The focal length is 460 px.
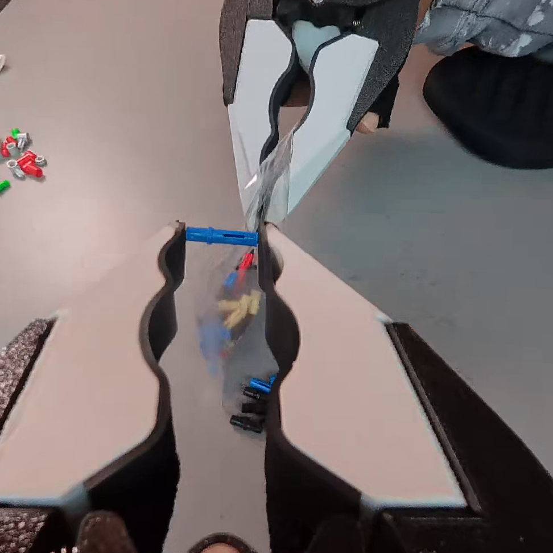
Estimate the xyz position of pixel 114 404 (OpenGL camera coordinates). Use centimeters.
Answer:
(-2.8, -2.1, -7.4)

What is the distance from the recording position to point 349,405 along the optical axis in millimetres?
79

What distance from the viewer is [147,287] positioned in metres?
0.102

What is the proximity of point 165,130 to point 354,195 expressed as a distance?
0.532 ft

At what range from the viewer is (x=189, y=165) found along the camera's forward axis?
339 mm

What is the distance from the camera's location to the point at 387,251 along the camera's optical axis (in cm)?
29.3

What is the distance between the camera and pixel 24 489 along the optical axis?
6.0 centimetres

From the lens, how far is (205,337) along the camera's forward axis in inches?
9.43

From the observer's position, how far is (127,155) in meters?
0.346

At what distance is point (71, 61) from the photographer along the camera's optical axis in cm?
42.5

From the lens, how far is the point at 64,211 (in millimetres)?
312

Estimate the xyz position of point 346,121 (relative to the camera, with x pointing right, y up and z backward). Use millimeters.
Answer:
(30, 72, -217)

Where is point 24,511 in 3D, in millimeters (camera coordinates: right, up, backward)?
(-34, -32, -58)
